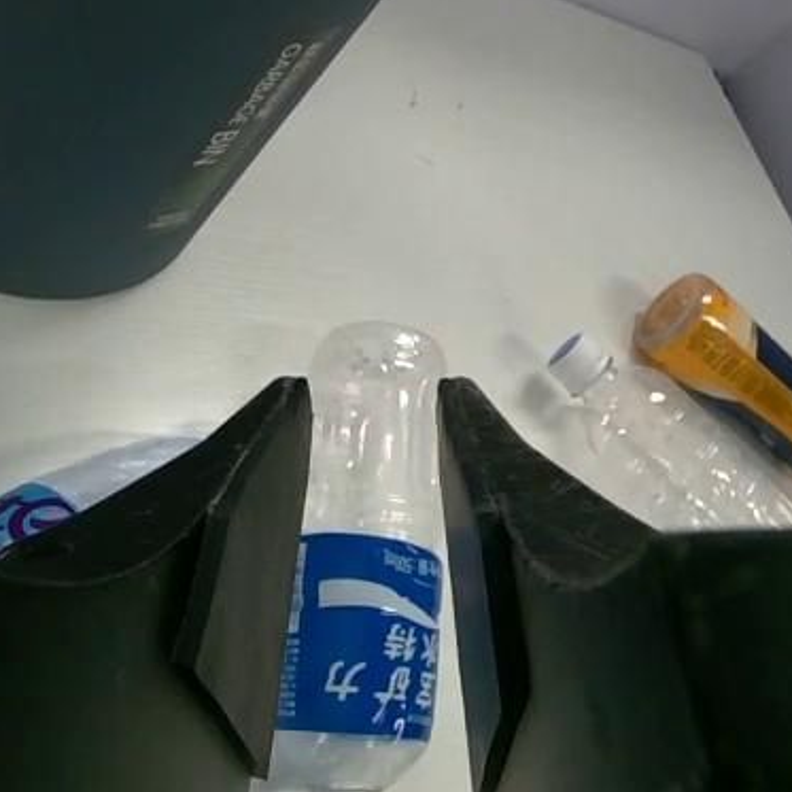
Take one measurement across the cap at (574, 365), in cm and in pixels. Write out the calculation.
Real size ≈ 3.2 cm
Endpoints: (558, 382), (599, 342)
Size in the image = sqrt((599 - 558)^2 + (382 - 342)^2) = 57 px
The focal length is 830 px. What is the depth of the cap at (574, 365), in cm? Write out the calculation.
Distance from the camera = focal length * real size / size in the image = 830 * 3.2 / 57 = 46.6 cm
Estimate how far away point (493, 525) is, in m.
0.08
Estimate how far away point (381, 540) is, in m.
0.32
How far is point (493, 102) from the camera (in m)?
0.63
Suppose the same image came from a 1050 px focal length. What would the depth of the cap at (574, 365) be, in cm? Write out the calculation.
Distance from the camera = focal length * real size / size in the image = 1050 * 3.2 / 57 = 58.9 cm
